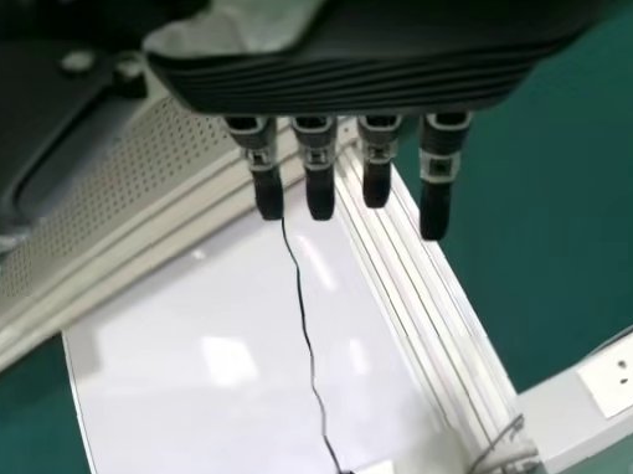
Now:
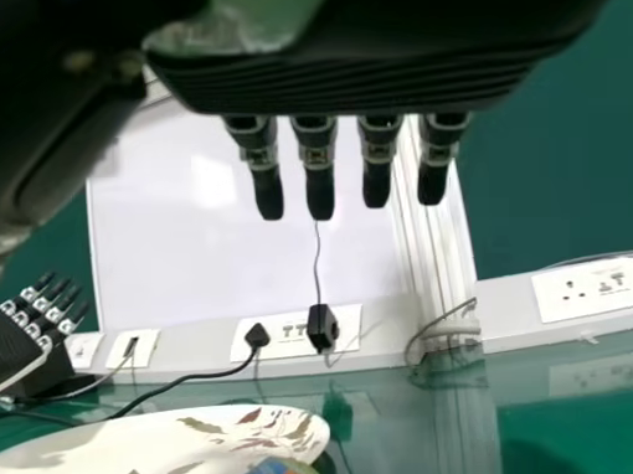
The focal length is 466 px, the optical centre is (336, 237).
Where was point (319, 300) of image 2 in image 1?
[339, 471]
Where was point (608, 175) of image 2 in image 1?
[621, 231]
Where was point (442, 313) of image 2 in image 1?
[488, 443]
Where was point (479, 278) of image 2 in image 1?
[519, 391]
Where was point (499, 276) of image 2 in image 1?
[540, 382]
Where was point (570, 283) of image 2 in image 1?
[622, 363]
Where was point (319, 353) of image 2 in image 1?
out of view
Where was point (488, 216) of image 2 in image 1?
[507, 319]
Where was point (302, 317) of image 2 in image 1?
out of view
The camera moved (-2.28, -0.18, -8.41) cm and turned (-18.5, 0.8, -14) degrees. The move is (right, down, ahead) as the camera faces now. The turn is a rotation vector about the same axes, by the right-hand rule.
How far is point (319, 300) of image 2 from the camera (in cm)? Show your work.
In image 1: (339, 471)
Lens distortion: too large to triangulate
Depth ≈ 74.4 cm
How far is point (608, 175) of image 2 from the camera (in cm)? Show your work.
In image 1: (621, 231)
Lens distortion: too large to triangulate
Depth ≈ 62.7 cm
